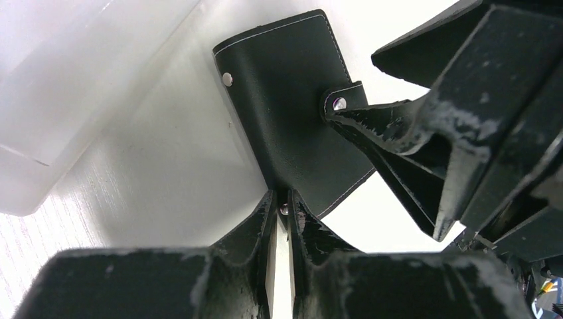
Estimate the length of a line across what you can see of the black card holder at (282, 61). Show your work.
Physical size ≈ 10.5 cm
Opposite edges: (265, 25), (335, 205)
Size in the image = √((335 − 265)² + (205 − 25)²) = 193 px
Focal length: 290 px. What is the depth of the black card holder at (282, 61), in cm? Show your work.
Distance = focal length × physical size / size in the image = 290 × 10.5 / 193 = 15.8 cm
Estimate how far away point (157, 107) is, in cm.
13.0
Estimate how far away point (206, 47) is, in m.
0.144
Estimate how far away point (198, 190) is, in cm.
13.7
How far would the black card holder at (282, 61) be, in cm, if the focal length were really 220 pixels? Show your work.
Distance = focal length × physical size / size in the image = 220 × 10.5 / 193 = 12.0 cm
